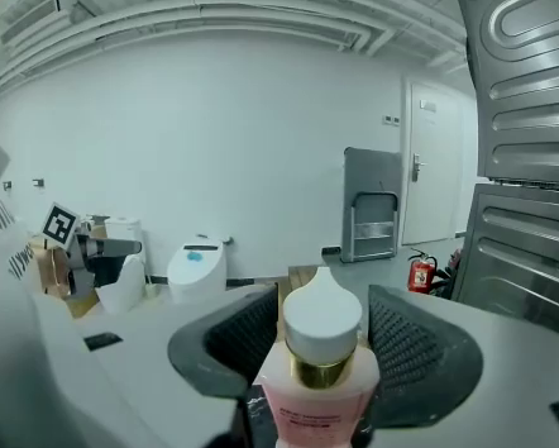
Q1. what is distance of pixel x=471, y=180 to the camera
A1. 183.7 cm

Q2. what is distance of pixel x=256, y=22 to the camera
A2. 123.0 cm

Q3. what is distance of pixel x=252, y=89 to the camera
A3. 155.8 cm

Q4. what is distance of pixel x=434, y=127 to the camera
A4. 165.5 cm

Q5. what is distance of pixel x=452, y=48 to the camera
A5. 96.9 cm

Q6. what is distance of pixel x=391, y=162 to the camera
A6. 157.7 cm

